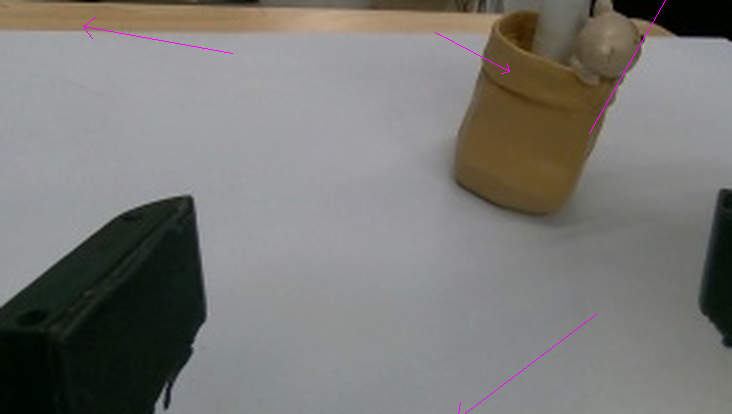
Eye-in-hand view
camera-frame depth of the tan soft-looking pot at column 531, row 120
Somewhere near 0.253 m.
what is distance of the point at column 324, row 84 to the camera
Roughly 0.350 m.
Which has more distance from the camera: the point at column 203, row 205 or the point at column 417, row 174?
It's the point at column 417, row 174.
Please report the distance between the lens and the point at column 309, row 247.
Approximately 0.239 m.
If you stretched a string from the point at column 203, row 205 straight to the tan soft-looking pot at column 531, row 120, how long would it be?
Roughly 0.152 m in a straight line.
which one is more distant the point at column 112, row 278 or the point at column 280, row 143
The point at column 280, row 143 is further.
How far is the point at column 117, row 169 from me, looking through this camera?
About 0.257 m.
